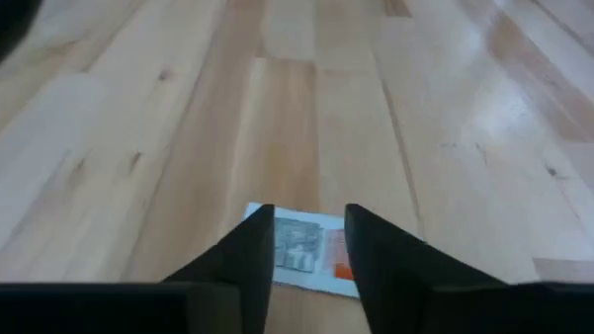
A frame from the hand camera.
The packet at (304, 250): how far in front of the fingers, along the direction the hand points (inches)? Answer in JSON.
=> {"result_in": 0.6}
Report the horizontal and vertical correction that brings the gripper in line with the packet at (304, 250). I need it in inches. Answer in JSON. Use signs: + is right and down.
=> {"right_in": 0.0, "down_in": 0.9}
